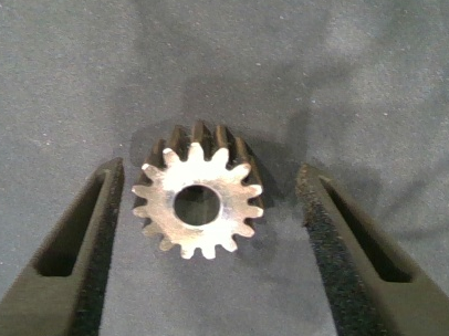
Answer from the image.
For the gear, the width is 4.0 centimetres.
